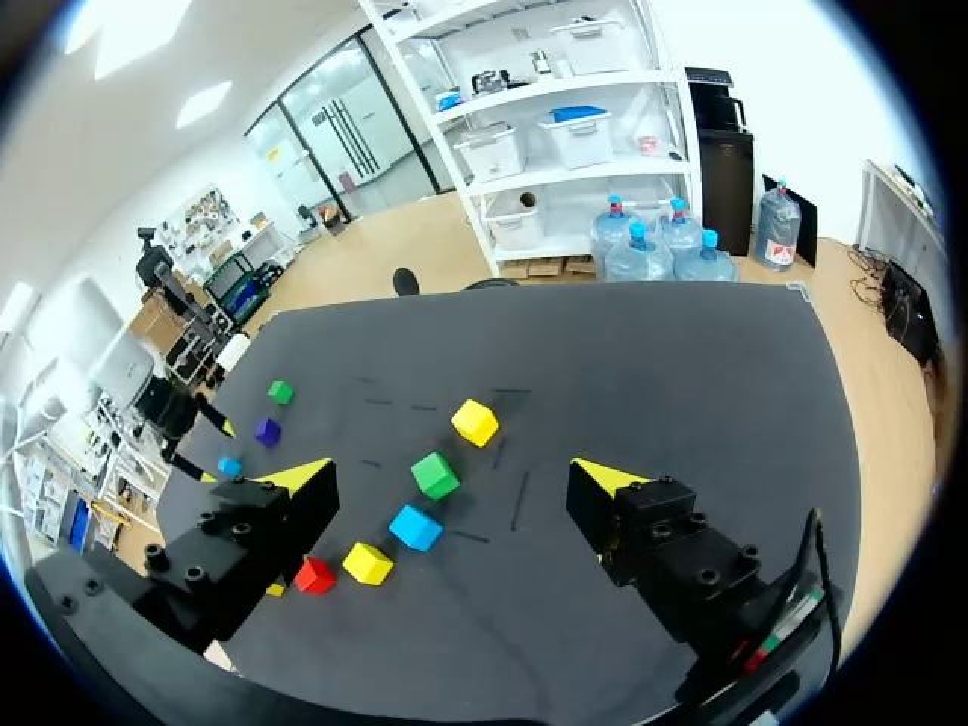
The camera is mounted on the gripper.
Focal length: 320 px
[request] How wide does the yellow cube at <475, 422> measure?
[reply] ~4.2 cm
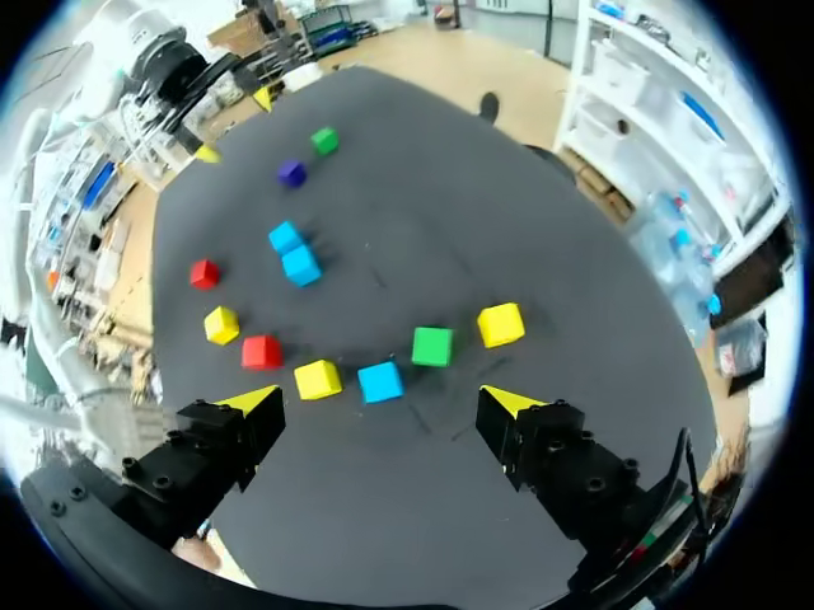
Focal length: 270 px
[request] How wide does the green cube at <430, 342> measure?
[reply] ~3.2 cm
